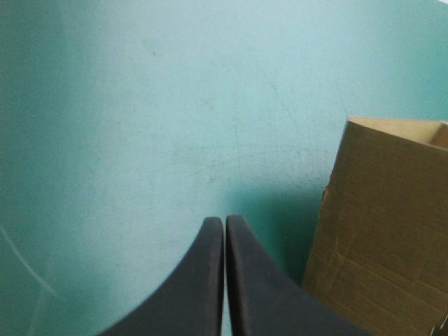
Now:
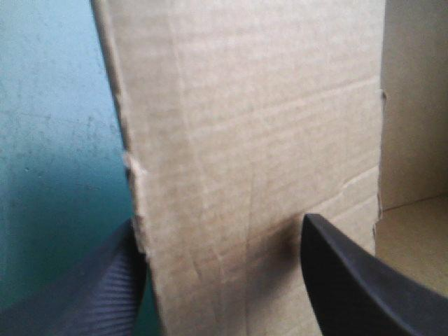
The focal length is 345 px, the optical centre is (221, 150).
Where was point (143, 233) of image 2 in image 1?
moved
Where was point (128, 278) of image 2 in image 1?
on the gripper
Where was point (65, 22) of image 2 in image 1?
[321, 82]
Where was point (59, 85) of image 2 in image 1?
[327, 128]
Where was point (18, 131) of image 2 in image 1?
[313, 162]
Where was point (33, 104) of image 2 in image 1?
[316, 143]
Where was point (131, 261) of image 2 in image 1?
on the gripper
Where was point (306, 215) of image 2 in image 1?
on the gripper
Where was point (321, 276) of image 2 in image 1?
on the gripper
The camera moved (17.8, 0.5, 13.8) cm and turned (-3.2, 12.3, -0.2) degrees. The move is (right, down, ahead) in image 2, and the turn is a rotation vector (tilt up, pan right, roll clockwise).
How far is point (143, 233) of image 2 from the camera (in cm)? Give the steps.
In image 1: it moved, so can't triangulate
Estimated depth ≈ 9.4 cm
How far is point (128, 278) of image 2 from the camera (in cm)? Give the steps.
In image 1: it moves with the camera, so can't triangulate
Estimated depth ≈ 9.8 cm
